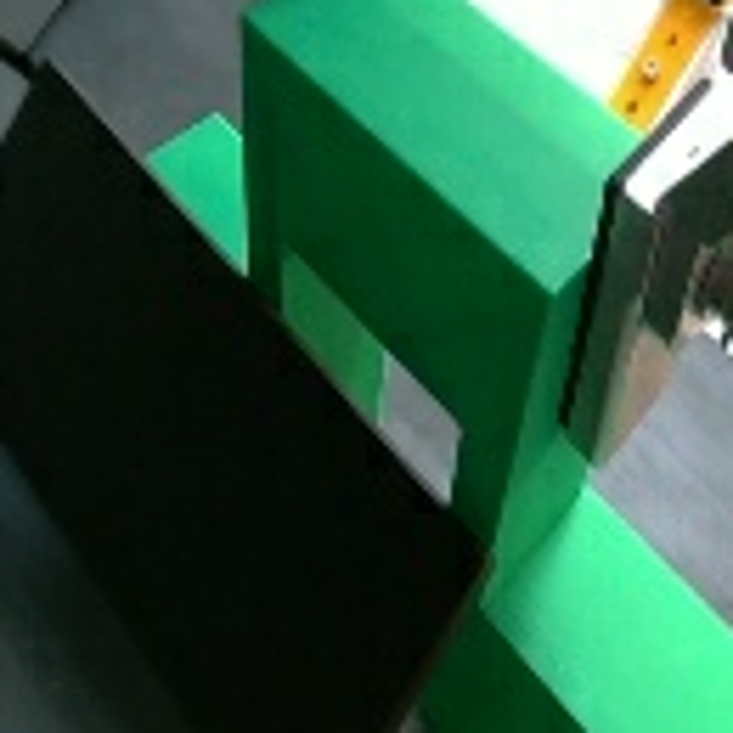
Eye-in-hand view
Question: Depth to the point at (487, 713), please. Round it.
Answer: 16 cm

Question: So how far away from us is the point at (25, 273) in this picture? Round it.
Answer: 18 cm

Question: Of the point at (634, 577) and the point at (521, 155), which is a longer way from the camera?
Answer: The point at (634, 577)

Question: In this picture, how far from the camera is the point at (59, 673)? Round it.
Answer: 13 cm

